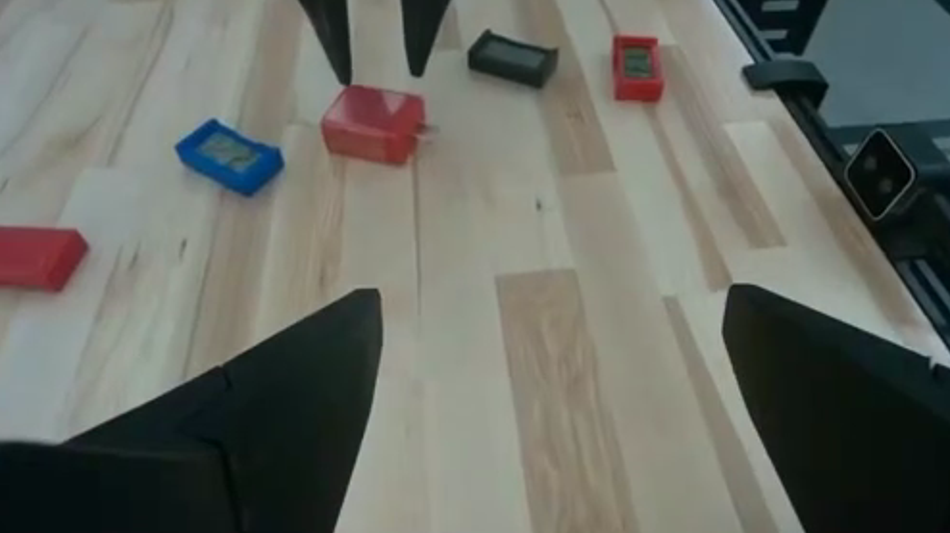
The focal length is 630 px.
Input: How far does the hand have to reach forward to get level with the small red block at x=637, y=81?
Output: 37.5 centimeters
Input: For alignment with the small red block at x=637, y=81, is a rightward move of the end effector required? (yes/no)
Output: Yes
